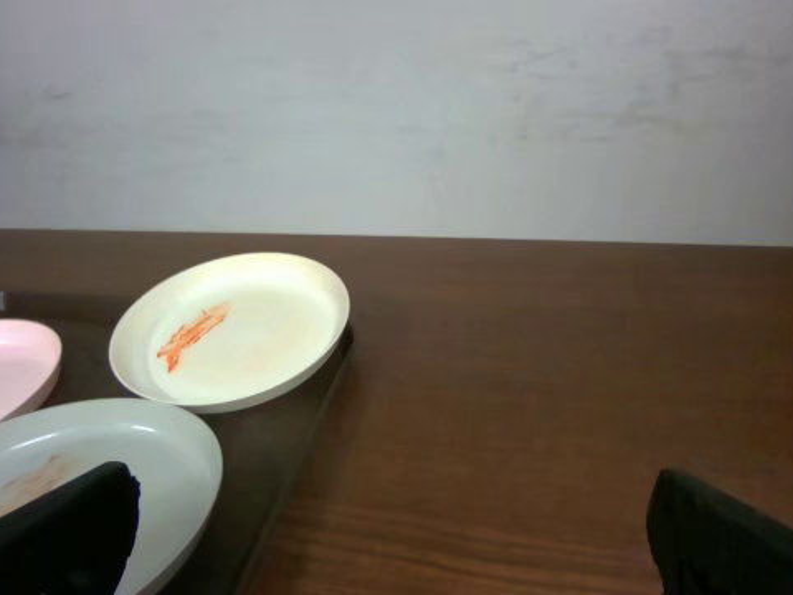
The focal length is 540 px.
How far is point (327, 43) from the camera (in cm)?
55.1
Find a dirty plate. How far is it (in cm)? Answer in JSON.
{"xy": [227, 336], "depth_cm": 44.2}
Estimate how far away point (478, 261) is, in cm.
56.7
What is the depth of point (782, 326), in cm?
43.3
